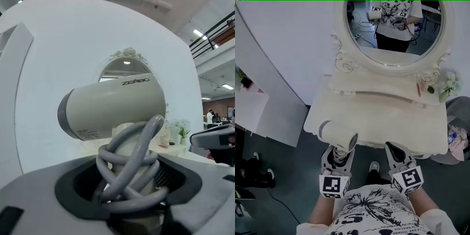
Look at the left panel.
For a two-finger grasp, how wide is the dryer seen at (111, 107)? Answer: 4.8 cm
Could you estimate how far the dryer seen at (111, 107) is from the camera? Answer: 7.7 cm
